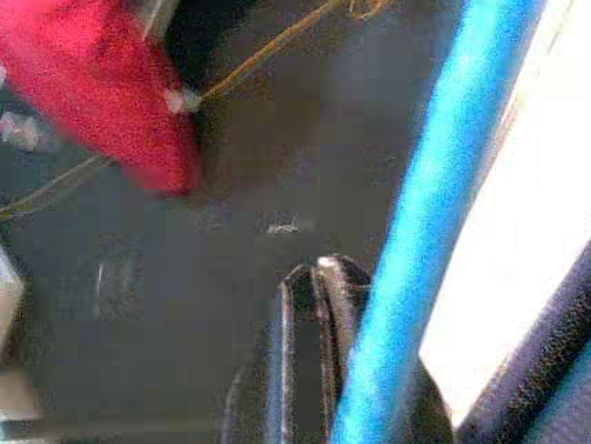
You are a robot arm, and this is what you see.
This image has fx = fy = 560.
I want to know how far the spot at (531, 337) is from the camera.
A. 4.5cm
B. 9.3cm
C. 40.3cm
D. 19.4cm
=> B
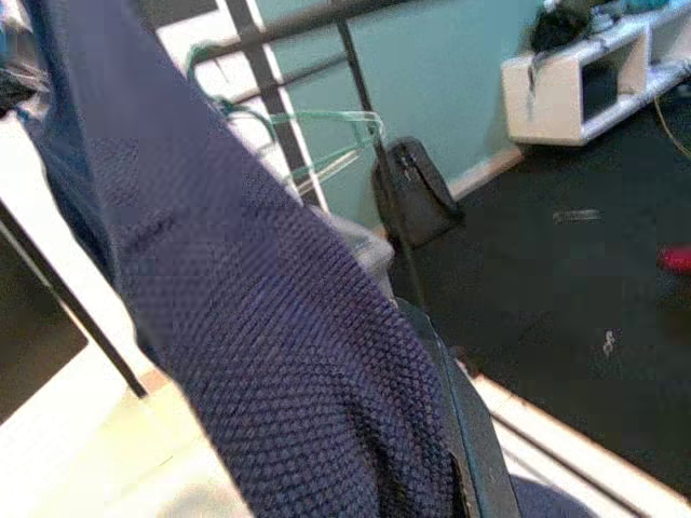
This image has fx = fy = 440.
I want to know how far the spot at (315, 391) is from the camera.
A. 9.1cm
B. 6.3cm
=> B
